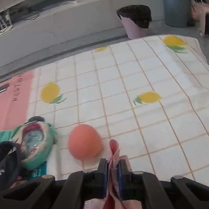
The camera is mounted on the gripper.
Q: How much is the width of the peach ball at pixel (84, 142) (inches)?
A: approximately 1.8 in
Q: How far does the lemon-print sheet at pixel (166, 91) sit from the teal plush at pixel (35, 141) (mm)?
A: approximately 236 mm
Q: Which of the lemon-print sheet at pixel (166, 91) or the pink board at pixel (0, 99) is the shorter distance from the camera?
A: the lemon-print sheet
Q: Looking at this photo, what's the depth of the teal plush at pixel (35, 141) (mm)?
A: approximately 270 mm
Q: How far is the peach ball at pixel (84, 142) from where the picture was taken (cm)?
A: approximately 24.3 cm
